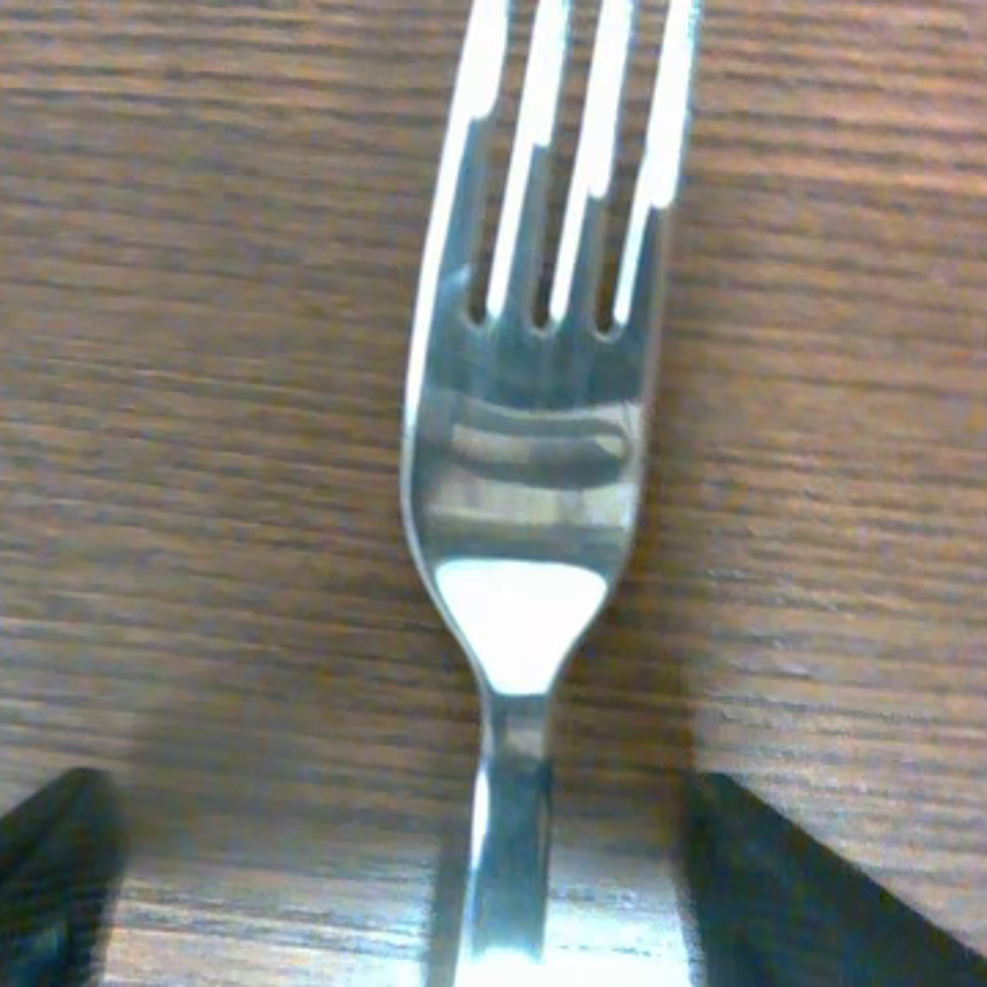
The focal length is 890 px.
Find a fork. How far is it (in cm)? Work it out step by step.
Position in the image: (527, 396)
Opposite edges: (403, 471), (639, 501)
Size in the image = √((639 − 403)² + (501 − 471)²) = 238 px
Actual size ≈ 2.6 cm
Distance from the camera = focal length × actual size / size in the image = 890 × 2.6 / 238 = 9.7 cm
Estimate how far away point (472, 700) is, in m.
0.100
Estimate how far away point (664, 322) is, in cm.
9.9
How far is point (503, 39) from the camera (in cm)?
9.8
